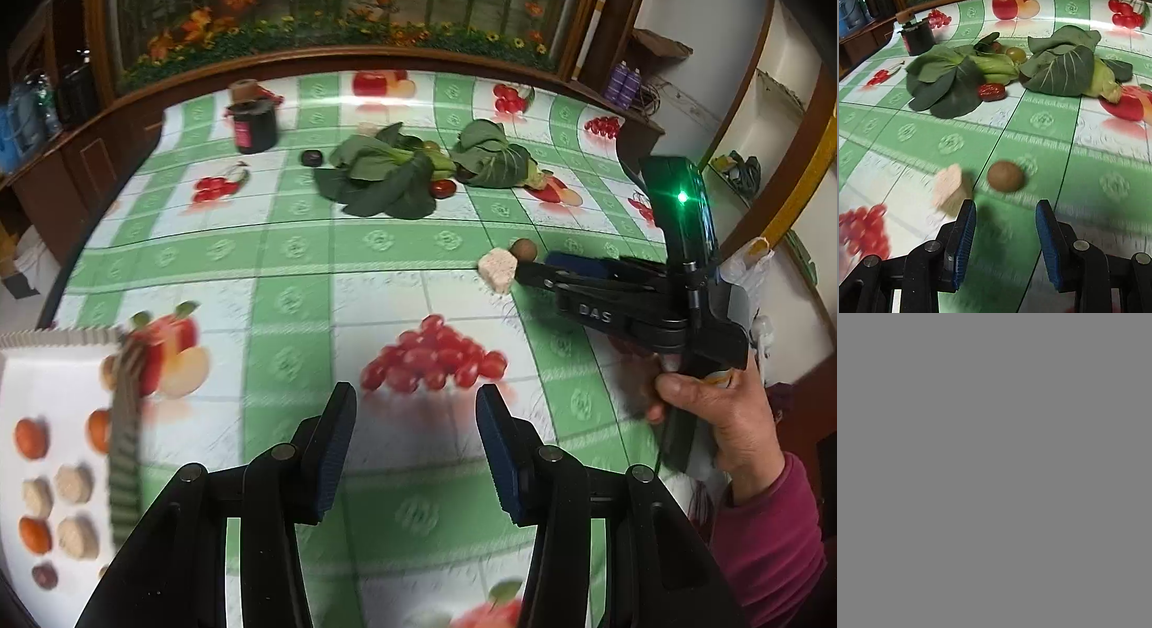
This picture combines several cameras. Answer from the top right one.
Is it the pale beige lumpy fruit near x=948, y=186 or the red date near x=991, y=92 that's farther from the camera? the red date
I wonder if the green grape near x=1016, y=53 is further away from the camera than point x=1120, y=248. yes
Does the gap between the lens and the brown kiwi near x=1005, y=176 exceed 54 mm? yes
